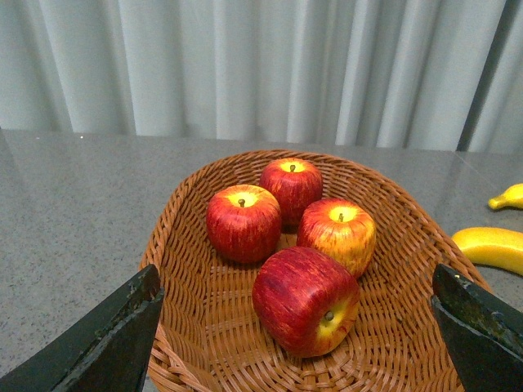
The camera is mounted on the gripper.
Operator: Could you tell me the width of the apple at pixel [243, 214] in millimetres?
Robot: 67mm
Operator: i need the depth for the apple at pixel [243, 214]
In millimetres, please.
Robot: 279mm
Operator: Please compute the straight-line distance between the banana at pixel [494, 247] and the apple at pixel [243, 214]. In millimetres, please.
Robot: 258mm
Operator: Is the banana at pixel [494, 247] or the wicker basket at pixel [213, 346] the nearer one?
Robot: the wicker basket
